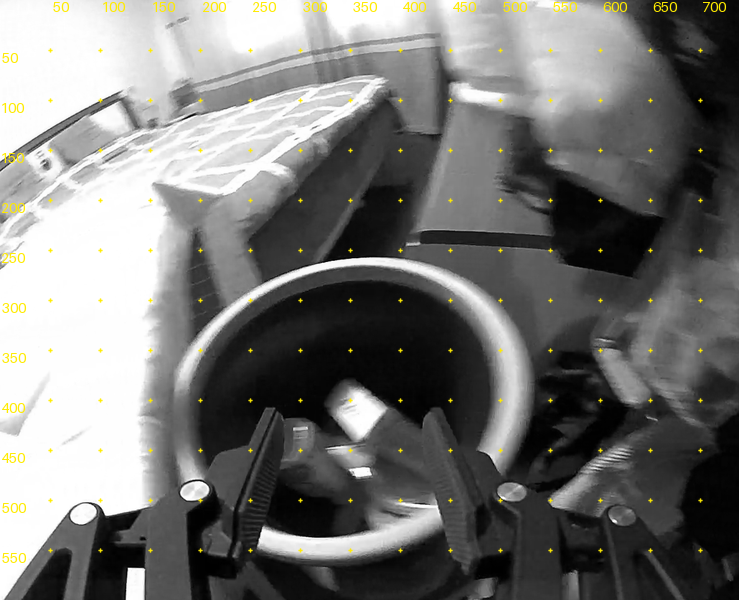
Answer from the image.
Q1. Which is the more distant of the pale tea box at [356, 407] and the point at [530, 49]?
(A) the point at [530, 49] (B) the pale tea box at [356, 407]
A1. (B) the pale tea box at [356, 407]

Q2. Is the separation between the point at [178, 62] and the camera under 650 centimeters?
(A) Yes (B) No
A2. (A) Yes

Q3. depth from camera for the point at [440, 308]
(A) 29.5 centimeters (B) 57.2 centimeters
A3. (A) 29.5 centimeters

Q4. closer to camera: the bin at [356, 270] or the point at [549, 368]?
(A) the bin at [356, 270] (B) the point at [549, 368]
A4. (A) the bin at [356, 270]

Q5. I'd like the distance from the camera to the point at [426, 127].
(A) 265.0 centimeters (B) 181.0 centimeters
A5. (A) 265.0 centimeters

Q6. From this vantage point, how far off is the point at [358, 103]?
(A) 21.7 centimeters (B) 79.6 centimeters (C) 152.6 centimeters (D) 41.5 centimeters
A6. (C) 152.6 centimeters

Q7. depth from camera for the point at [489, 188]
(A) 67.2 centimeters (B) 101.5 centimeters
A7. (A) 67.2 centimeters

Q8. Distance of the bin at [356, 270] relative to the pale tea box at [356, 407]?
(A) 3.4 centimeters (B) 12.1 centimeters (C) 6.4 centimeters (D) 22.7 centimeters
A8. (B) 12.1 centimeters

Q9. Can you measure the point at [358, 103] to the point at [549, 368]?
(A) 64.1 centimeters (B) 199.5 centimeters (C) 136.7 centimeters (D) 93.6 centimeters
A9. (C) 136.7 centimeters

